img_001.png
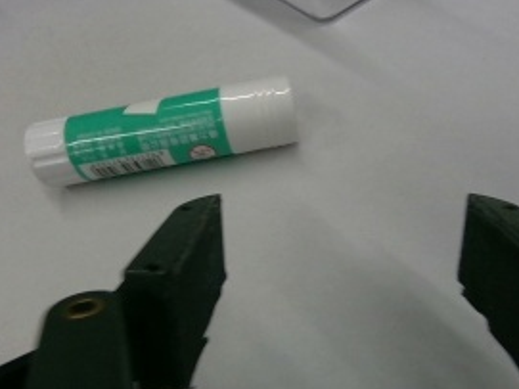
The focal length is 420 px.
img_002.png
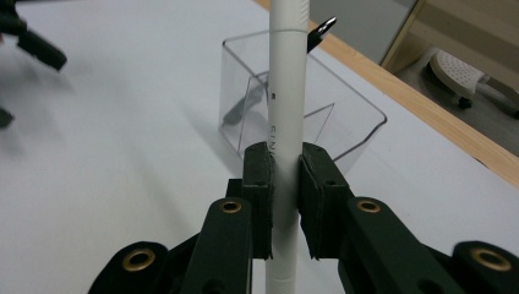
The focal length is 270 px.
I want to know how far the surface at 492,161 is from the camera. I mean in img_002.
360 millimeters
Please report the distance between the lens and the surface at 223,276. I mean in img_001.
99 millimeters
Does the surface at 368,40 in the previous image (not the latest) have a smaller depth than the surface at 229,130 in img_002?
Yep
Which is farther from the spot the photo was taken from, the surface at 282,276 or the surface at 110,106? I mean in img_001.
The surface at 110,106
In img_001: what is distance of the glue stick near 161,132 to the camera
154 millimeters
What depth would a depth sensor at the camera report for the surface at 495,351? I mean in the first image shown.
110 millimeters
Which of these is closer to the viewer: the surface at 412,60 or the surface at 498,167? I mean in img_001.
The surface at 498,167
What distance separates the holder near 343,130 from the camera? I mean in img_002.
216 millimeters
